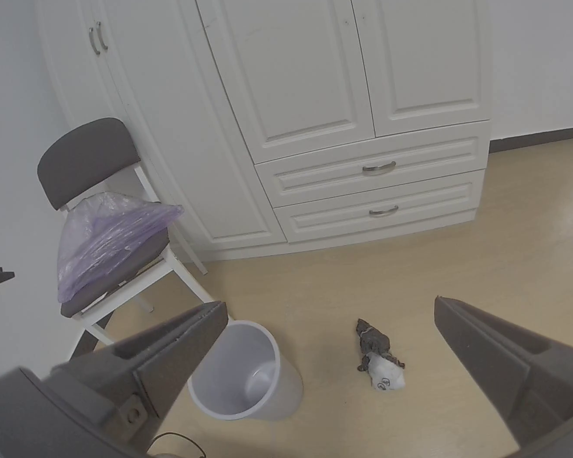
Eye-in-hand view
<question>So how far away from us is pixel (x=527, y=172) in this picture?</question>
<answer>approximately 77.9 centimeters</answer>
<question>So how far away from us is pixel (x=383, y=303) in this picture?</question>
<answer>approximately 68.9 centimeters</answer>
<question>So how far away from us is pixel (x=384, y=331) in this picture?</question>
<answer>approximately 62.2 centimeters</answer>
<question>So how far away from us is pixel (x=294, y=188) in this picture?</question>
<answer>approximately 76.9 centimeters</answer>
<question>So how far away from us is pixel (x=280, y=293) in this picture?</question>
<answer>approximately 87.5 centimeters</answer>
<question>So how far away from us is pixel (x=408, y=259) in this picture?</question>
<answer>approximately 76.8 centimeters</answer>
